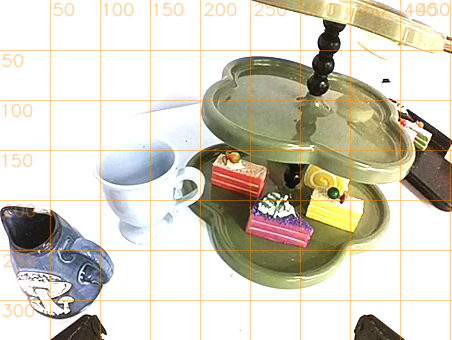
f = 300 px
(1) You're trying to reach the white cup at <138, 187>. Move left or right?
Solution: Left.
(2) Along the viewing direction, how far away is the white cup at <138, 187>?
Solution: 0.252 m.
